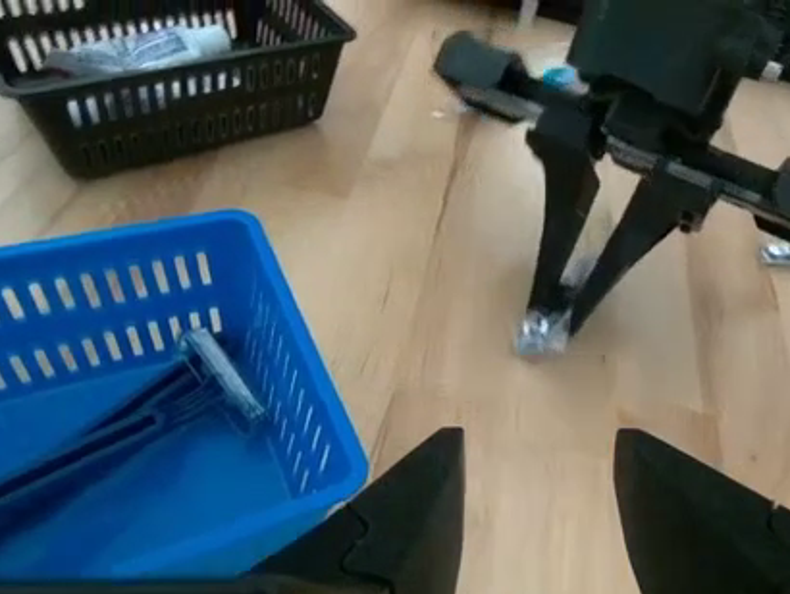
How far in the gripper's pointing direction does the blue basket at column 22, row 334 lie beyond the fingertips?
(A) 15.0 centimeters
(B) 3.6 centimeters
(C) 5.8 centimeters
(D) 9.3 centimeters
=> (D) 9.3 centimeters
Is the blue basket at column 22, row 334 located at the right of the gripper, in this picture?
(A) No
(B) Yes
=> (A) No
